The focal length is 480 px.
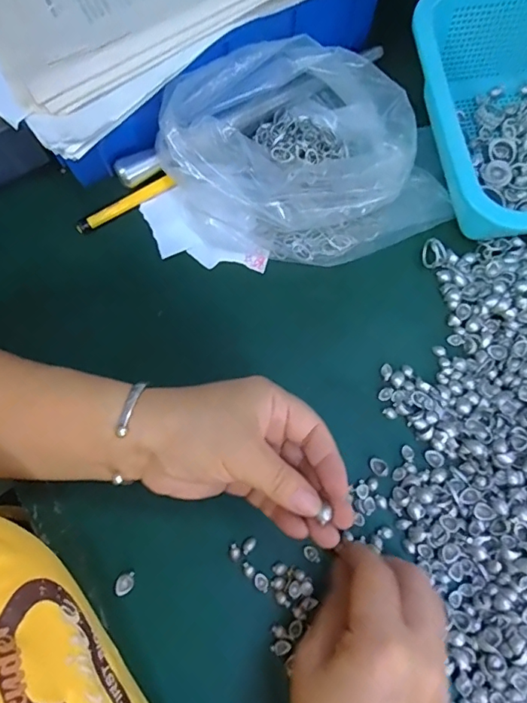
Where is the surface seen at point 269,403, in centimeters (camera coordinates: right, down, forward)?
(0.3, 2.9, 26.7)

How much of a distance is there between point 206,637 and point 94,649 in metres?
0.10

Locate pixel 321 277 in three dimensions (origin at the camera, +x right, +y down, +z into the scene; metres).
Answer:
(0.043, -0.055, 0.358)

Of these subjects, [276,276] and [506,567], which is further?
[276,276]

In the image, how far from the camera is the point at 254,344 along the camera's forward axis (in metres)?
0.35

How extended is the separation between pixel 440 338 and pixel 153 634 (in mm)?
270

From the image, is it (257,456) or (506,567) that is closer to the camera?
(257,456)

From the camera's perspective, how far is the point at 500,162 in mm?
371

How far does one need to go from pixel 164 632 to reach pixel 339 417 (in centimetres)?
17.3

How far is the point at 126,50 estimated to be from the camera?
275mm

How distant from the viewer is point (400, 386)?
331 millimetres

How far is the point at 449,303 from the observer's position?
1.139ft

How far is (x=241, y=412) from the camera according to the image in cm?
25.4

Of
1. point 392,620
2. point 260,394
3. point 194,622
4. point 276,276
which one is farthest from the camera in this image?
point 276,276

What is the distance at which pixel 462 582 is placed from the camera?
0.985ft

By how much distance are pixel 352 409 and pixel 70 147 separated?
0.24 metres

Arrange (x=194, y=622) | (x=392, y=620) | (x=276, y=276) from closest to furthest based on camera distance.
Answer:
1. (x=392, y=620)
2. (x=194, y=622)
3. (x=276, y=276)

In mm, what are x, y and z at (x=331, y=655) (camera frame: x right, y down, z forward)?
(33, 146, 231)

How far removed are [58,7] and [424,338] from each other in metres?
0.31

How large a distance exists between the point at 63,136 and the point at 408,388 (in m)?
0.27

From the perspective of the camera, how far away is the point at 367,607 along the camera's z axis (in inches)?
9.16

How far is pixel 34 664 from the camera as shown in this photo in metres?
0.18

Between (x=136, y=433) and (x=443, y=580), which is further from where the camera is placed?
(x=443, y=580)
